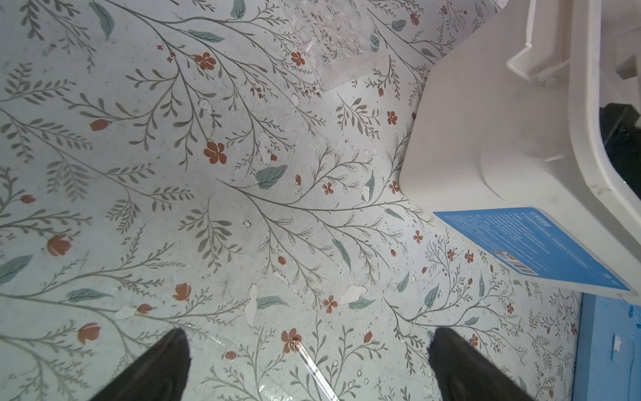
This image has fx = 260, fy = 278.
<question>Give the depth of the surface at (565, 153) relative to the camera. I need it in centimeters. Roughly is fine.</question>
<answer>approx. 15 cm</answer>
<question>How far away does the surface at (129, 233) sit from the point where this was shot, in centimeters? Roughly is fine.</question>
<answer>approx. 18 cm</answer>
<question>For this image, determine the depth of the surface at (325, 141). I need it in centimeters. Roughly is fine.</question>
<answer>approx. 27 cm</answer>
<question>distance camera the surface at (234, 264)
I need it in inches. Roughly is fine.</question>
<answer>approx. 8 in</answer>
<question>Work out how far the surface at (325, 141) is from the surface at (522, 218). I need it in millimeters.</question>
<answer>approx. 189 mm</answer>
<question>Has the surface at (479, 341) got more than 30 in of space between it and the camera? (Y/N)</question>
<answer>N</answer>
